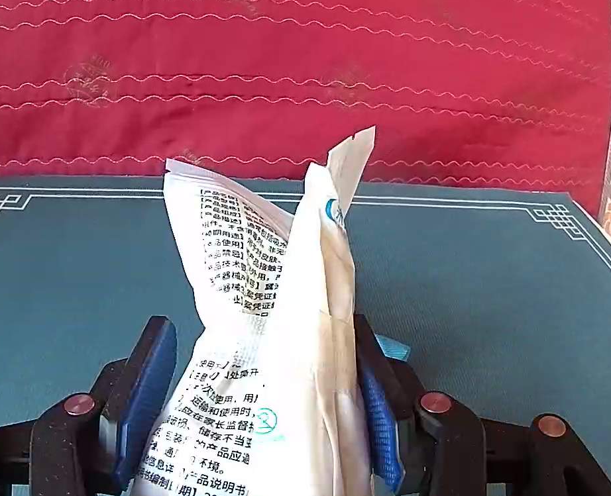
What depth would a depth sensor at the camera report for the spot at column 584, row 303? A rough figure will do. The spot at column 584, row 303 sits about 327 mm away.
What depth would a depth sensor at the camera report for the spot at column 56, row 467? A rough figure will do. The spot at column 56, row 467 sits about 51 mm away.
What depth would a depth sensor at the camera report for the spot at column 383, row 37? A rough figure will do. The spot at column 383, row 37 sits about 472 mm away.
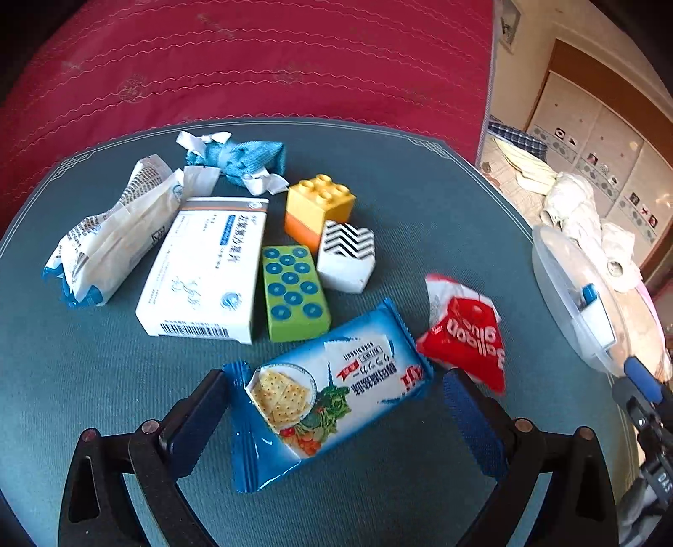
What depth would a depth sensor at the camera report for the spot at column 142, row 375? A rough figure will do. The spot at column 142, row 375 sits about 102 mm away.
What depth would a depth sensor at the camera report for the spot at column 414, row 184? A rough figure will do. The spot at column 414, row 184 sits about 282 mm away.
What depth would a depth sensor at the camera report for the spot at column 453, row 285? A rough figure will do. The spot at column 453, row 285 sits about 151 mm away.
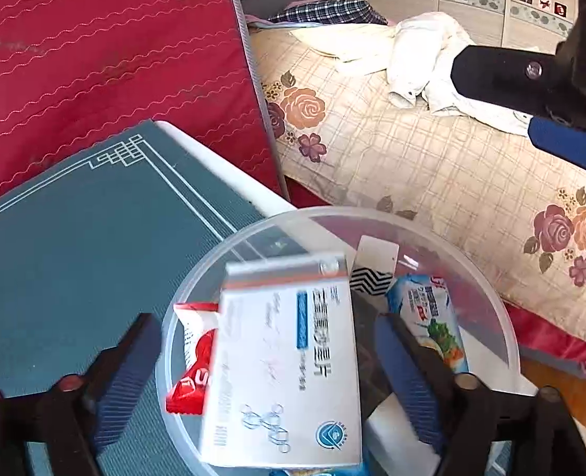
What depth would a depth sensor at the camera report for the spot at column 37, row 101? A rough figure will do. The spot at column 37, row 101 sits about 367 mm away.
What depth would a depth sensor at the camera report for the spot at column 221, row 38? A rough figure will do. The spot at column 221, row 38 sits about 577 mm away.
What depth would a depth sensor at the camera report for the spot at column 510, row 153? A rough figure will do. The spot at column 510, row 153 sits about 686 mm away.
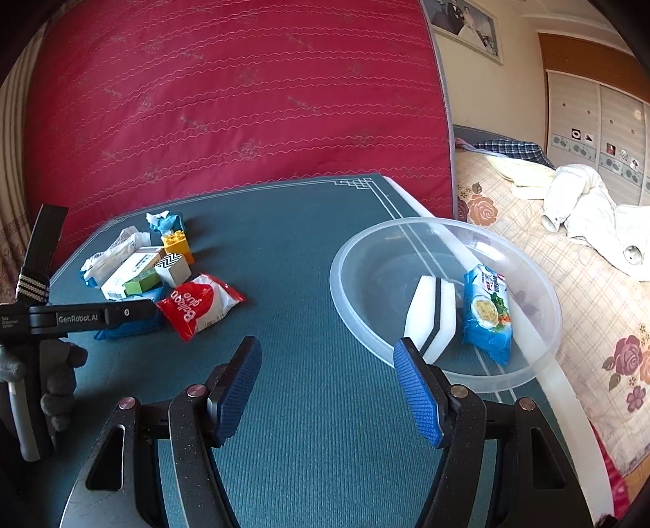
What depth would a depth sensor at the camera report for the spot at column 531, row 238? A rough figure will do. The spot at column 531, row 238 sits about 656 mm away.
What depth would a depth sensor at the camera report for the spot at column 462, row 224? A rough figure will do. The spot at column 462, row 224 sits about 275 mm away.
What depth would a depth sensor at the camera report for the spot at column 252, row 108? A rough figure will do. The spot at column 252, row 108 sits about 583 mm away.
